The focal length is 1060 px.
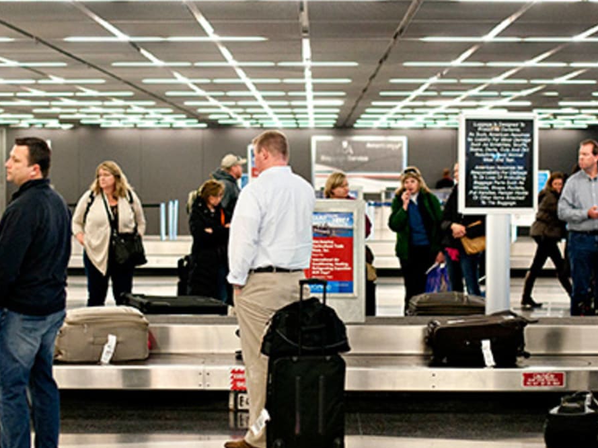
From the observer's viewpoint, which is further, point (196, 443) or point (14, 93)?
point (14, 93)

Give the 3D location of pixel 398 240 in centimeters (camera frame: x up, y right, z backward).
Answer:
(-15, 92, -980)

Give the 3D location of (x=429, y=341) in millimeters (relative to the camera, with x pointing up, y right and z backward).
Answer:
(-804, 891, -7209)

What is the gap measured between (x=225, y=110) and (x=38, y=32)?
42.0 feet

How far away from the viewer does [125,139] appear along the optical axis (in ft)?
111

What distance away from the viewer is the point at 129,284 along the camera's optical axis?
9132mm

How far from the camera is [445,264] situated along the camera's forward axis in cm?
1009

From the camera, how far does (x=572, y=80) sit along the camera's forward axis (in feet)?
61.5

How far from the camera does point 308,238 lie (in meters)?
5.49

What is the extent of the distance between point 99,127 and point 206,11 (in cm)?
2240

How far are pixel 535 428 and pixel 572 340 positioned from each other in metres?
1.33

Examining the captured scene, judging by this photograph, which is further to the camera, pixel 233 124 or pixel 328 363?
pixel 233 124

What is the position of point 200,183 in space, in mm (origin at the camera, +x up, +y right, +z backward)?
(1284, -3098, -33424)

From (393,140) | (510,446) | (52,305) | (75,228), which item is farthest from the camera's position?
(393,140)

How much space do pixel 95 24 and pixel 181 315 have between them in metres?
5.49

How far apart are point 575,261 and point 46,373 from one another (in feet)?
16.9

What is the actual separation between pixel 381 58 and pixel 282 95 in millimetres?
6359

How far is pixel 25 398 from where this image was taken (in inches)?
193

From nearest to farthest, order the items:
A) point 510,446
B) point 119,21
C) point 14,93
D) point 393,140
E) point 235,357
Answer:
point 510,446
point 235,357
point 119,21
point 14,93
point 393,140

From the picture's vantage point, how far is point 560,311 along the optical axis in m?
12.0

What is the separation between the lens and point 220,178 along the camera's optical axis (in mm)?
10886

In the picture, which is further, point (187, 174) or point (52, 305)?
point (187, 174)

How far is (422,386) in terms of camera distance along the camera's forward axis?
22.1 feet
